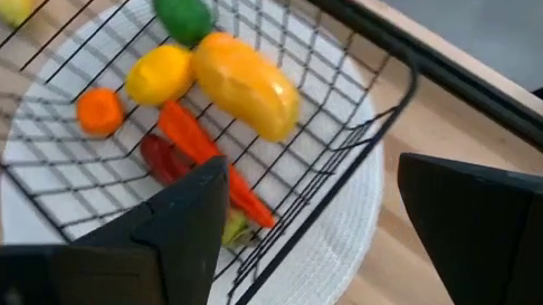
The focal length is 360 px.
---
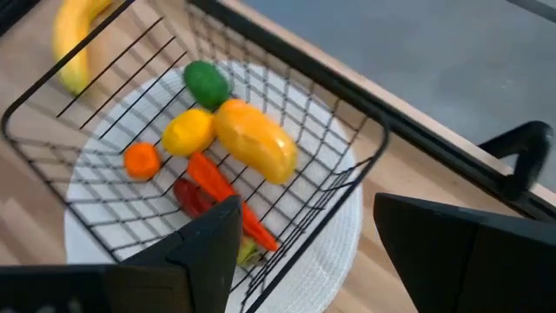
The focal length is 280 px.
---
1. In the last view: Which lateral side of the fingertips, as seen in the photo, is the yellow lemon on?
left
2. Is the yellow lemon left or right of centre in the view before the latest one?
left
